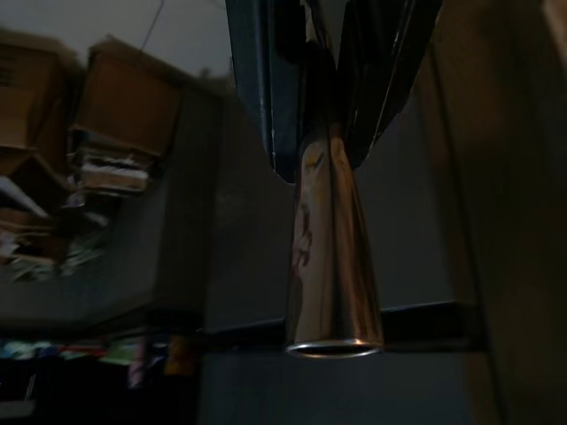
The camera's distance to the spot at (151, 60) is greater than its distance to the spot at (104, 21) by 5 in.
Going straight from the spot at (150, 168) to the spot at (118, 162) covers 3 in.
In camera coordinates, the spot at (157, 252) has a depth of 35 in.
